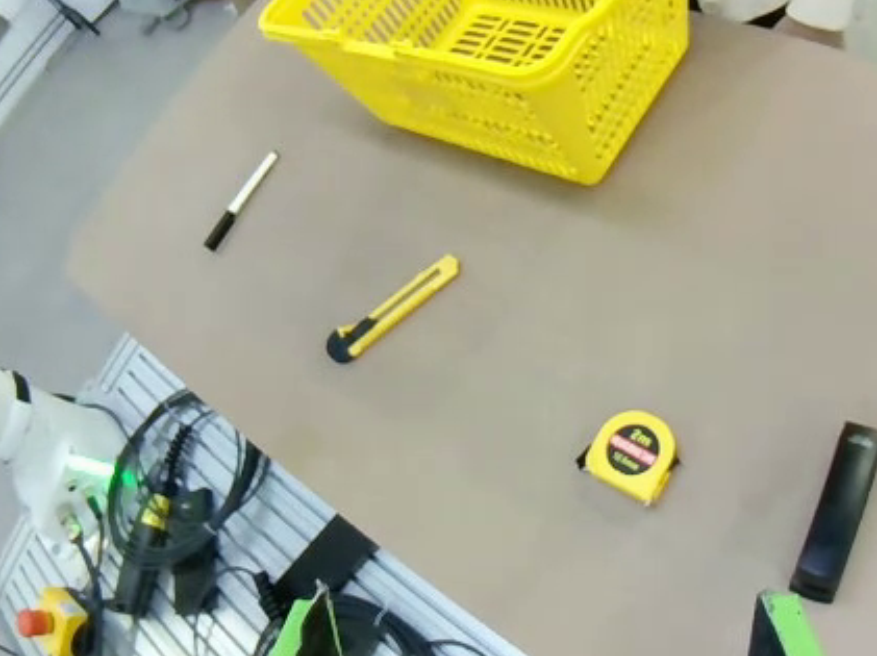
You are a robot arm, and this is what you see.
(1) Is the tape measure's width under 30 mm? Write 1 for yes and 0 for no.
Solution: 0
(2) please estimate depth for the tape measure
(in millimetres)
Solution: Roughly 534 mm.
